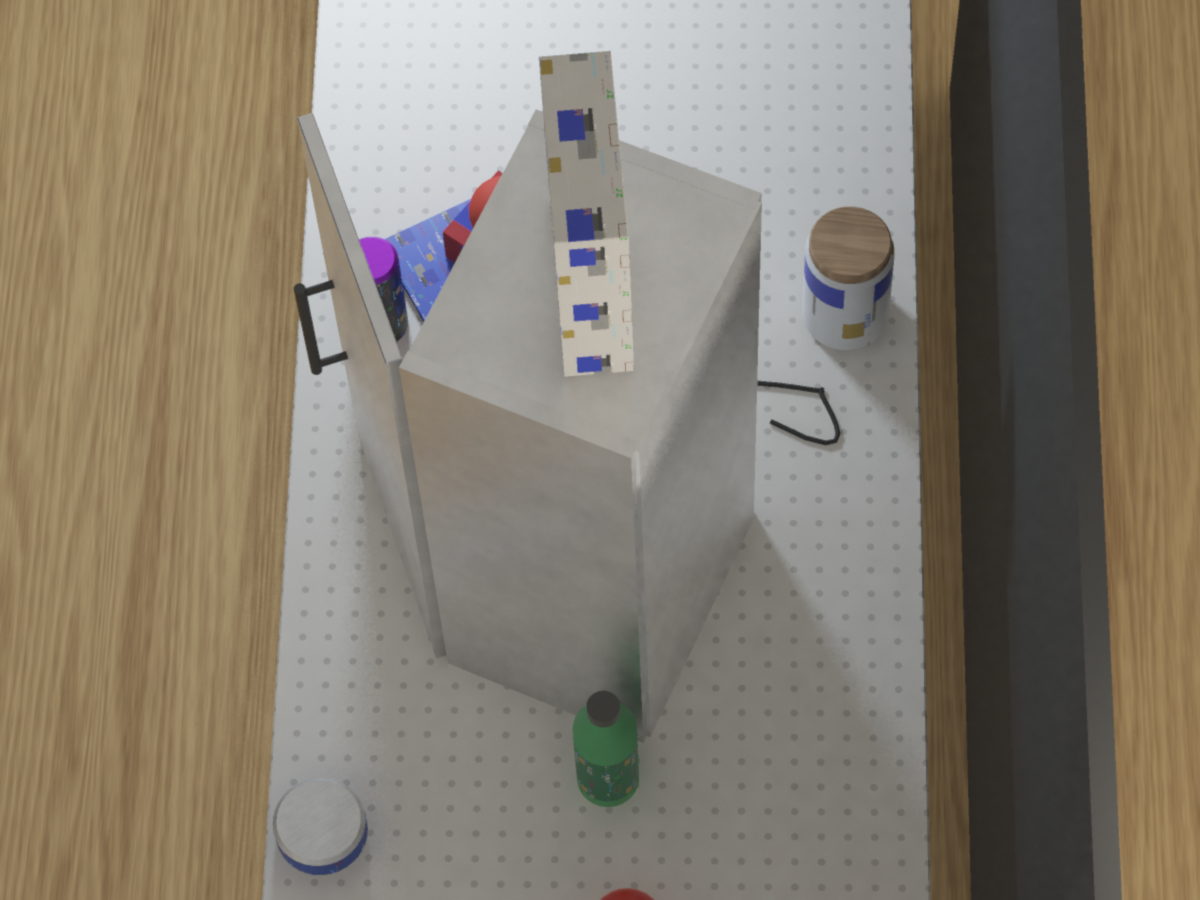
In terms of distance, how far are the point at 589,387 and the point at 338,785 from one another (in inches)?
24.80

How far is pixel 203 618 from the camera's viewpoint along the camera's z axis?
417.6 centimetres

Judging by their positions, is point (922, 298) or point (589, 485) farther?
point (922, 298)

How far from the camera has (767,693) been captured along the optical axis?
11.187ft

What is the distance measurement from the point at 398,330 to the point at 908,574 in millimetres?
553

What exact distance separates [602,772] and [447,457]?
419 millimetres

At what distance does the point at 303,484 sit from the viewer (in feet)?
11.54

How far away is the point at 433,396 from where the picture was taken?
2.91 meters

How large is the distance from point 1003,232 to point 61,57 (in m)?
1.43

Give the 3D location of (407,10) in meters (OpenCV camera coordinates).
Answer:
(-0.198, -0.452, 3.754)

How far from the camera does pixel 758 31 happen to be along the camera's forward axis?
373.1 cm

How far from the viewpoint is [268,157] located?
4.44m

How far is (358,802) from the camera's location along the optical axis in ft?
10.95

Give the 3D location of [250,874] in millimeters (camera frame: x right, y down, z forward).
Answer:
(-387, 470, 4038)

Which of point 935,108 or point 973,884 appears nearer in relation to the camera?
point 973,884

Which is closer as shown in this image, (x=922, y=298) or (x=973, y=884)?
(x=973, y=884)

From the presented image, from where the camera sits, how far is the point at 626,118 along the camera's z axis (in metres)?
3.69
